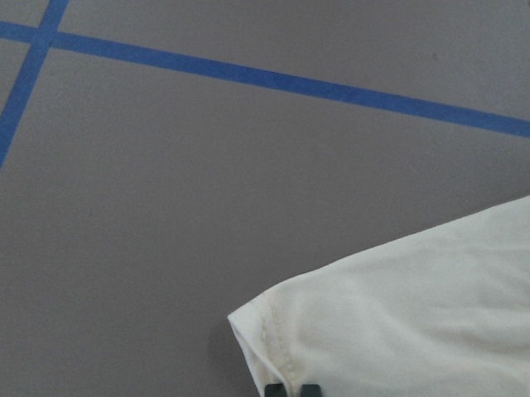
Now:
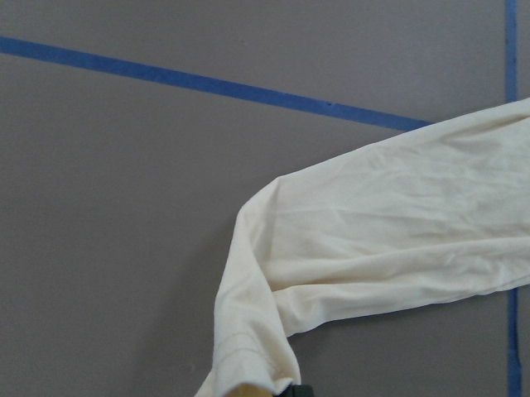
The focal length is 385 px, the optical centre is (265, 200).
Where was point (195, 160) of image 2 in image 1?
[392, 191]
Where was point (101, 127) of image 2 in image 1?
[286, 153]
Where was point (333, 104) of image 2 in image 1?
out of view
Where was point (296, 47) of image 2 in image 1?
[500, 60]
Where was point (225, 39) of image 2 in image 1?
[417, 53]
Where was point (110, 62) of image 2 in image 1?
[293, 81]
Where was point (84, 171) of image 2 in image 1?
[269, 202]
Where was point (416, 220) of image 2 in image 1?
out of view
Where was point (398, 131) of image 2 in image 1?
out of view
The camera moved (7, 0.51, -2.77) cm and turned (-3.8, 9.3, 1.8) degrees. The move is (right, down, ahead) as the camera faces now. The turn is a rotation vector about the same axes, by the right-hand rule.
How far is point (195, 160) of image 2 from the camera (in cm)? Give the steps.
Same point in image 1: (392, 191)
Lens distortion: small
Without the rotation = (392, 191) rotated by (3.8, -9.3, -1.8) degrees = (325, 163)
Shift in x = 325 - 195 = 130 px
Pixels from centre = 325 - 265 = 60 px
Depth = (focal length * move right - pixels from centre * move ahead) / shift = (385 * 7 - 60 * (-2.77)) / 130 = (2695 - (-166.2)) / 130 = 2861.2 / 130 = 22.0 cm
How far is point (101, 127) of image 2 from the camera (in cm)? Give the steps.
Same point in image 1: (286, 153)
Lens distortion: small
Without the rotation = (286, 153) rotated by (3.8, -9.3, -1.8) degrees = (221, 127)
Shift in x = 221 - 101 = 120 px
Pixels from centre = 221 - 265 = -44 px
Depth = (focal length * move right - pixels from centre * move ahead) / shift = (385 * 7 - (-44) * (-2.77)) / 120 = (2695 - 121.88) / 120 = 2573.12 / 120 = 21.4 cm
